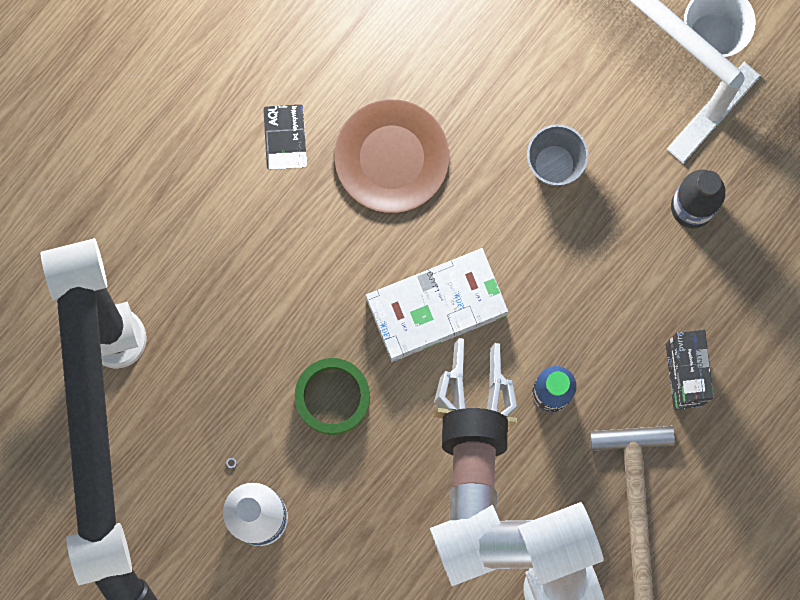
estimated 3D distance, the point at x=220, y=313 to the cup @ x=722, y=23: 0.8 m.
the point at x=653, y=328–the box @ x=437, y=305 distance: 0.3 m.
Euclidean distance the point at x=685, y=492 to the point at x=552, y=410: 0.2 m.
